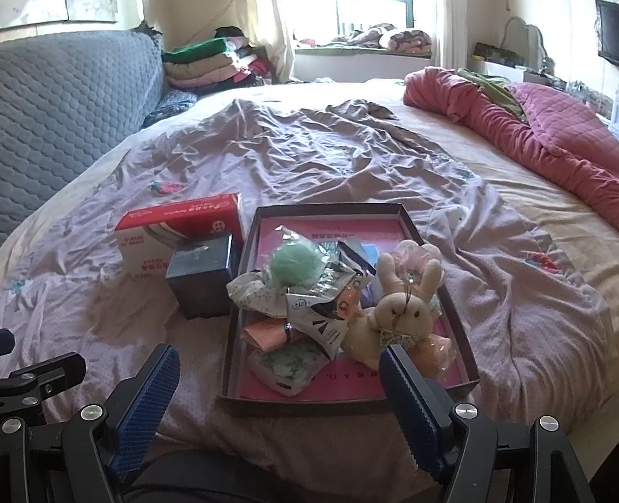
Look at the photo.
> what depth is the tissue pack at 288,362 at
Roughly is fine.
0.25 m
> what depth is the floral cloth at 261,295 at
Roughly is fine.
0.27 m
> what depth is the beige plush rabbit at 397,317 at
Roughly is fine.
0.24 m
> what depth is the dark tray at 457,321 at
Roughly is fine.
0.28 m
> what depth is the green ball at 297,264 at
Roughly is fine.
0.29 m
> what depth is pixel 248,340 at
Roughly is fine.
0.26 m
